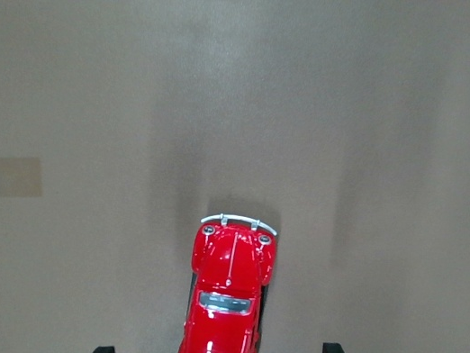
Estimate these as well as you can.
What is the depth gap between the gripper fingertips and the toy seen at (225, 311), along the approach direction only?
1.3 centimetres

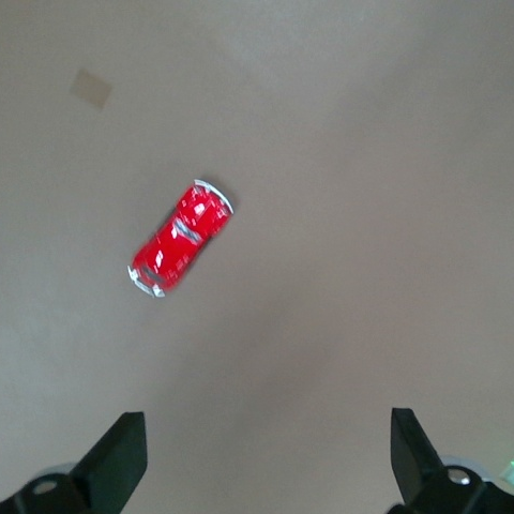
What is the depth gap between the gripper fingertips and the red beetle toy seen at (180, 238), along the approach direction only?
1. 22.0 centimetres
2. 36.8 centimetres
1.

